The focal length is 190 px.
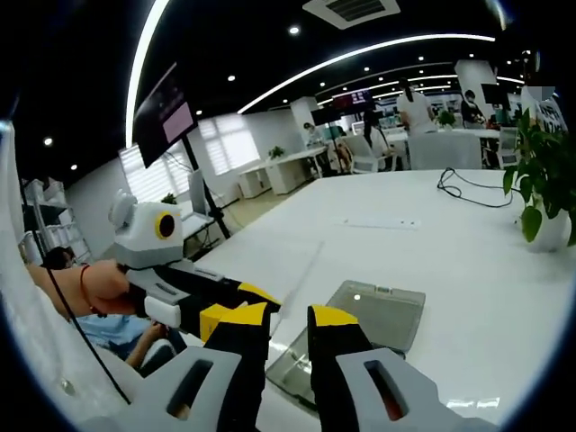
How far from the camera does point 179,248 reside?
184 millimetres

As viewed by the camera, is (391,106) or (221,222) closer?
(221,222)

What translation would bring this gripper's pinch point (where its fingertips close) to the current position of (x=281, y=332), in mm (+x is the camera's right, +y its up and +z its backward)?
(-18, -150, -191)

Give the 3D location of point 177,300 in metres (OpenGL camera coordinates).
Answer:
(-0.078, -0.056, -0.109)

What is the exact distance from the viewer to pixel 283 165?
4.016 m

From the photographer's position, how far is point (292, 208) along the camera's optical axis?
93.8 cm

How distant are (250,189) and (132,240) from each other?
4.872 m

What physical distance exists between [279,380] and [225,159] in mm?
5527

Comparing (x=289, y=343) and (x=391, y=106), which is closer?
(x=289, y=343)

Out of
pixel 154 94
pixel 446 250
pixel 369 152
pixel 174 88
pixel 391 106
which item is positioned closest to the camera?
pixel 446 250

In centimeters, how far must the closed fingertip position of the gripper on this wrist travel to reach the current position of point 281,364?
17.5

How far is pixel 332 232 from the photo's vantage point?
592 mm

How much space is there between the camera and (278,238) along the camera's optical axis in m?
0.688

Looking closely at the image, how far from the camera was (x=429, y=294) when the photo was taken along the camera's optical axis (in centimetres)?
25.8

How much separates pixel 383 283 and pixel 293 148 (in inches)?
260.84

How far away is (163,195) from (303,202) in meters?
4.448

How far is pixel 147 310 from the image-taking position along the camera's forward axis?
4.04 inches

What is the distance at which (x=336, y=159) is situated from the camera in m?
4.166

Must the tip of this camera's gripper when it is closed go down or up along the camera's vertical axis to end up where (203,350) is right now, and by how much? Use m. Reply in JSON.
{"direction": "up", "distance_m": 0.017}

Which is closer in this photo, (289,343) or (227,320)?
(227,320)

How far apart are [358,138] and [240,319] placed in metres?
2.131

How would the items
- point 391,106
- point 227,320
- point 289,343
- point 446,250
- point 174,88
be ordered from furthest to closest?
point 391,106 > point 174,88 > point 446,250 > point 289,343 > point 227,320

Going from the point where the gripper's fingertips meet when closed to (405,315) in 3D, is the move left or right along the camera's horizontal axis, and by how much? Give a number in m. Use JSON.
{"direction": "right", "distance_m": 0.178}

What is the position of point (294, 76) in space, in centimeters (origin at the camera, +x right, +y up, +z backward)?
(14.8, 341.4, -355.8)

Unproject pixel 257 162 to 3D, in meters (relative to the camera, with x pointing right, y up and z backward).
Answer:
(-0.956, 1.817, -5.713)

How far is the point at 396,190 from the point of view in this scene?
71.3 cm

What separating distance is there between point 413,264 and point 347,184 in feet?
2.335
